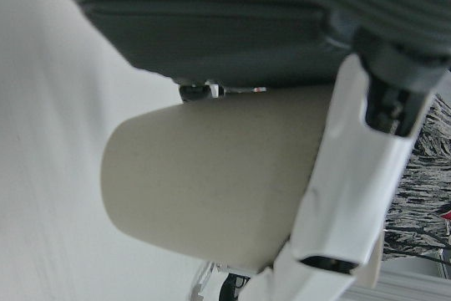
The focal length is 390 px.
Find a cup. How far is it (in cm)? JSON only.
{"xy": [213, 179], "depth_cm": 12.1}
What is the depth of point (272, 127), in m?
0.115
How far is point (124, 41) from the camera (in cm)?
10.1
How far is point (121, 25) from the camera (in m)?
0.095
